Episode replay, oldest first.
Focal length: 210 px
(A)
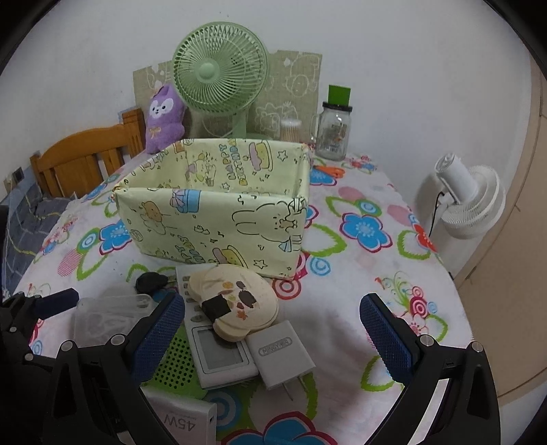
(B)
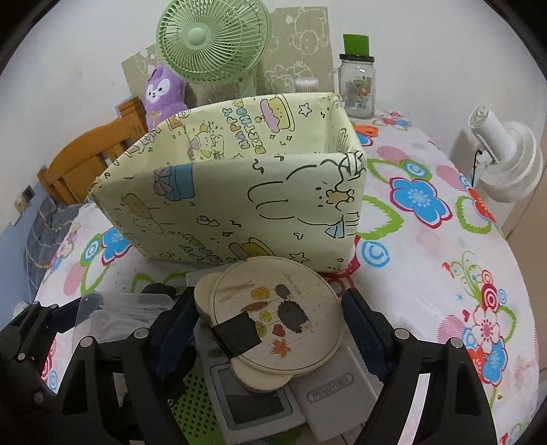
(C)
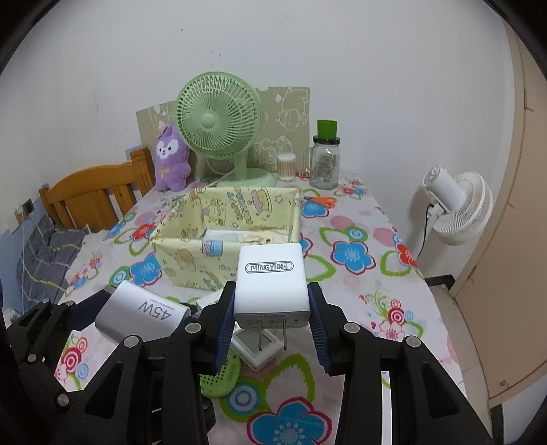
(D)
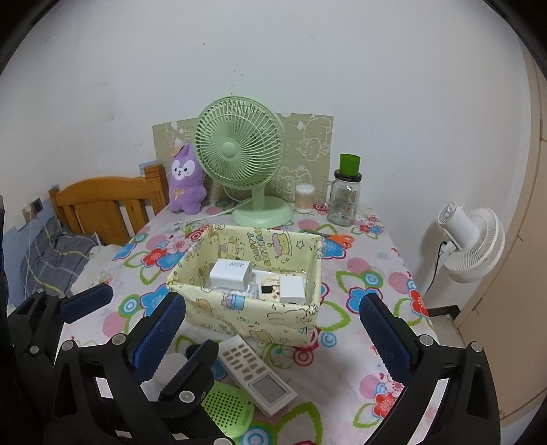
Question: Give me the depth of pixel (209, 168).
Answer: 0.465 metres

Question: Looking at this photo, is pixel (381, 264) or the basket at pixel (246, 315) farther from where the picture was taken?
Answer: pixel (381, 264)

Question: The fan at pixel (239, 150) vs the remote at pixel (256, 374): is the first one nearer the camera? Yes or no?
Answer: no

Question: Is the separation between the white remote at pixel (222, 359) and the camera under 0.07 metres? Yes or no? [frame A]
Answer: no

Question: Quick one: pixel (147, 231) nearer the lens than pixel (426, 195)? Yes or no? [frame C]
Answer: yes

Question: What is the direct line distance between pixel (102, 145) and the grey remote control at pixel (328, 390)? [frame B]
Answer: 0.905 metres

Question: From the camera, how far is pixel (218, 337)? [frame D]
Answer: 0.287 metres

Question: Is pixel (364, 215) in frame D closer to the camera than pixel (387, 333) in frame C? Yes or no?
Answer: no

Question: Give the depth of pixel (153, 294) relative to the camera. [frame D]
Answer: 0.352 metres

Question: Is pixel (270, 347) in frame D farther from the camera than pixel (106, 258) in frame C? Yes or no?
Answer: no

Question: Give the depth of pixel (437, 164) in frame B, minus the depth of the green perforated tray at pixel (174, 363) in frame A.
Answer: 0.097 metres

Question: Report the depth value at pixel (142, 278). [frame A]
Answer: 0.205 metres

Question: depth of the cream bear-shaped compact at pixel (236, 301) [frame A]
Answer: 0.170 metres

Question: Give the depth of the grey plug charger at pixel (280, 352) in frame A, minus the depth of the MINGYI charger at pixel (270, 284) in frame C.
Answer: 0.031 metres

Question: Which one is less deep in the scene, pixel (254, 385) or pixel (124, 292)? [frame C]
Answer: pixel (124, 292)

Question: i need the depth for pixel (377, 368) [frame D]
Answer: 0.229 metres

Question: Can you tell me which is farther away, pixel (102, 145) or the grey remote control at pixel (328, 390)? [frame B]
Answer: pixel (102, 145)

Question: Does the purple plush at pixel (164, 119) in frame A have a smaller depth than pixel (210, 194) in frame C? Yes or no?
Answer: no

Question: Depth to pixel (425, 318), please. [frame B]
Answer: 0.117 metres

